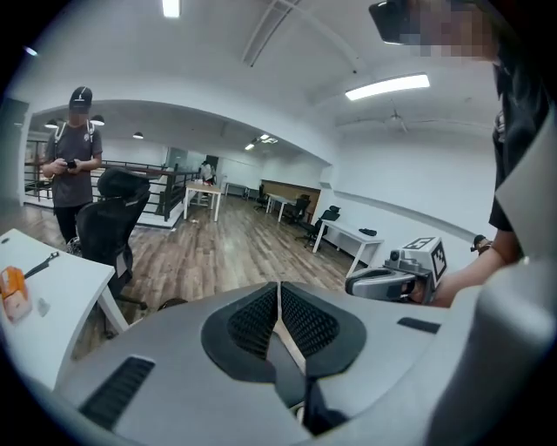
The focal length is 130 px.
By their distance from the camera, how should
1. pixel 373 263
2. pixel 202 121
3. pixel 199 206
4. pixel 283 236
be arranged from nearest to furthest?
pixel 373 263
pixel 283 236
pixel 199 206
pixel 202 121

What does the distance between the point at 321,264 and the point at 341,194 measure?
1941mm

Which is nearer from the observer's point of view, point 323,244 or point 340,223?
point 340,223

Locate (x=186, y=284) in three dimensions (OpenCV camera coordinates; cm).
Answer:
(-93.4, 66.8, 111.3)

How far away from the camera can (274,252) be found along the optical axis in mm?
2354

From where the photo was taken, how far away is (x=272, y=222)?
4.245 metres

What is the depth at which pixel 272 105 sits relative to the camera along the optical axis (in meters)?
2.082

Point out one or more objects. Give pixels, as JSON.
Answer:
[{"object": "office chair", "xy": [113, 219]}, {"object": "person", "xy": [74, 161]}]

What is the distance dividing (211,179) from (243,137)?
240.8cm

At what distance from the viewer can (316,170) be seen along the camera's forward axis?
4035mm

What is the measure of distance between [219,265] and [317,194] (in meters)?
3.440

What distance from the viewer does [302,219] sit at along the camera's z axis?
4401mm

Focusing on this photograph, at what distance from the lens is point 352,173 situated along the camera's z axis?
2869 mm

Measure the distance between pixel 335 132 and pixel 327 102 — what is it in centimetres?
92.2

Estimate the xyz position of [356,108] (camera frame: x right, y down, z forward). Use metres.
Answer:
(1.649, -2.332, 2.013)

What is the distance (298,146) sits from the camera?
2603 millimetres

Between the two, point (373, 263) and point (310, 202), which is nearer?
point (373, 263)

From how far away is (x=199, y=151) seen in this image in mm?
5047
